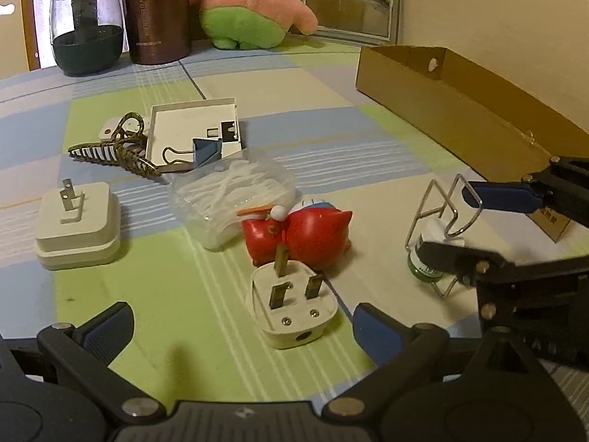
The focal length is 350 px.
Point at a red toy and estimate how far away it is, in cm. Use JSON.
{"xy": [315, 230], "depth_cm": 20.4}
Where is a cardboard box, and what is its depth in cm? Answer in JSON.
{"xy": [488, 121], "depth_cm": 27.9}
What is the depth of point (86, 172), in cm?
30.5
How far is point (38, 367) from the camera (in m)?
0.081
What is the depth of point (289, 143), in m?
0.344
